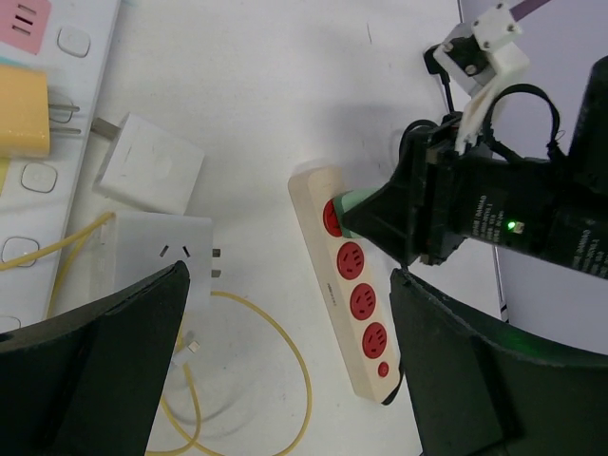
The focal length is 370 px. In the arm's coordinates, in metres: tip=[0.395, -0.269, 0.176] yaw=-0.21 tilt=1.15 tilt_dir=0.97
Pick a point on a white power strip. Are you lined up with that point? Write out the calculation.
White power strip: at (343, 273)
Spot straight below the gripper: (152, 273)
Offset right in the image ≈ 0.167 m
Offset up in the image ≈ 0.003 m
Image right, in the arm's axes = (cos(yaw), sin(yaw)) = (cos(-0.21), sin(-0.21)) = (0.978, -0.208)
Image up, in the arm's axes = (-sin(yaw), cos(yaw)) = (0.208, 0.978)
Move = offset right * image right + offset up * image up = 0.167 * (0.978, -0.208) + 0.003 * (0.208, 0.978) = (0.164, -0.032) m
New position = tip + move = (0.395, -0.269) + (0.164, -0.032) = (0.559, -0.301) m
Length of the move = sqrt(0.164^2 + (-0.032)^2) = 0.167 m
Lined up (within 0.02 m)? 0.167 >= 0.02, so no
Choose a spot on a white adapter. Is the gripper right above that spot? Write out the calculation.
White adapter: at (150, 166)
Spot straight below the gripper: (152, 273)
Offset right in the image ≈ -0.017 m
Offset up in the image ≈ 0.069 m
Image right, in the arm's axes = (cos(yaw), sin(yaw)) = (cos(-0.21), sin(-0.21)) = (0.978, -0.208)
Image up, in the arm's axes = (-sin(yaw), cos(yaw)) = (0.208, 0.978)
Move = offset right * image right + offset up * image up = -0.017 * (0.978, -0.208) + 0.069 * (0.208, 0.978) = (-0.002, 0.071) m
New position = tip + move = (0.395, -0.269) + (-0.002, 0.071) = (0.393, -0.198) m
Length of the move = sqrt((-0.002)^2 + 0.071^2) = 0.071 m
Lined up (within 0.02 m)? 0.071 >= 0.02, so no
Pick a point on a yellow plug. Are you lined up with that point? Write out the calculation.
Yellow plug: at (26, 130)
Spot straight below the gripper: (152, 273)
Offset right in the image ≈ -0.085 m
Offset up in the image ≈ 0.068 m
Image right, in the arm's axes = (cos(yaw), sin(yaw)) = (cos(-0.21), sin(-0.21)) = (0.978, -0.208)
Image up, in the arm's axes = (-sin(yaw), cos(yaw)) = (0.208, 0.978)
Move = offset right * image right + offset up * image up = -0.085 * (0.978, -0.208) + 0.068 * (0.208, 0.978) = (-0.069, 0.084) m
New position = tip + move = (0.395, -0.269) + (-0.069, 0.084) = (0.326, -0.185) m
Length of the move = sqrt((-0.069)^2 + 0.084^2) = 0.109 m
Lined up (within 0.02 m)? 0.109 >= 0.02, so no
